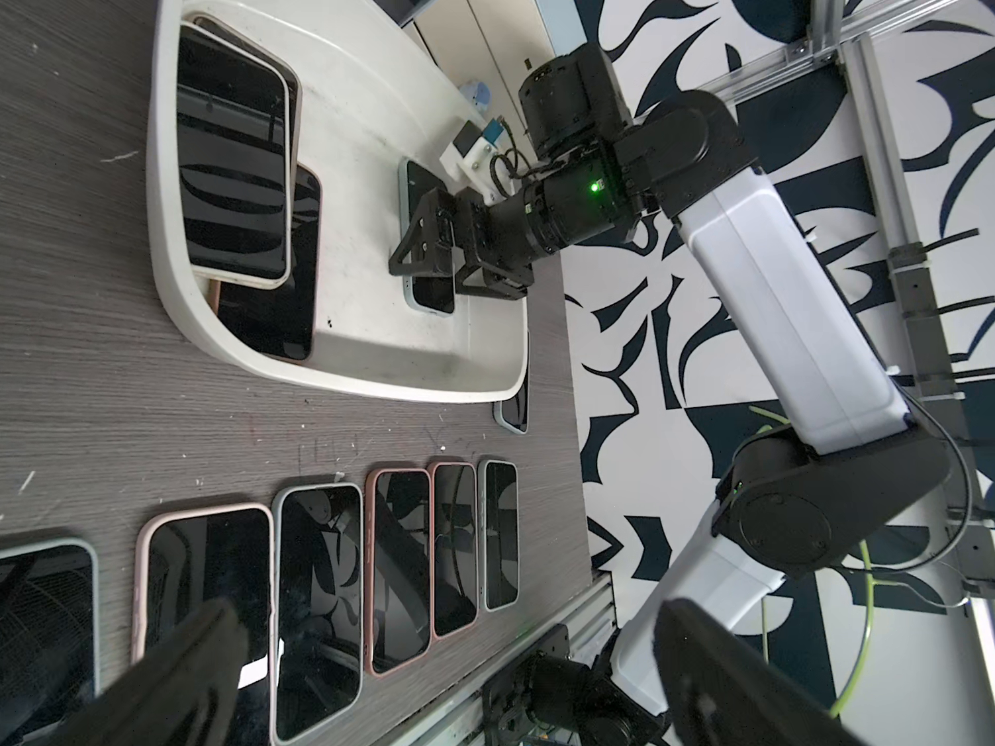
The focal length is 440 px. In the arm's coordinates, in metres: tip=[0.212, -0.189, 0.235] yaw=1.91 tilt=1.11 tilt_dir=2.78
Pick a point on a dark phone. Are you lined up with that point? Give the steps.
Dark phone: at (320, 513)
Spot straight below the gripper: (97, 566)
Gap right in the picture ≈ 0.132 m
Gap up in the picture ≈ 0.025 m
Picture right, in the arm's axes = (cos(yaw), sin(yaw)) = (cos(1.91), sin(1.91)) = (-0.333, 0.943)
Picture up, in the arm's axes = (-sin(yaw), cos(yaw)) = (-0.943, -0.333)
Move = gap right × picture right + gap up × picture up = 0.132 × (-0.333, 0.943) + 0.025 × (-0.943, -0.333) = (-0.068, 0.116) m
Goal = tip + move = (0.212, -0.189) + (-0.068, 0.116) = (0.144, -0.073) m
Distance to move = √((-0.068)² + 0.116²) = 0.134 m
Lined up (within 0.02 m)? 0.134 ≥ 0.02, so no
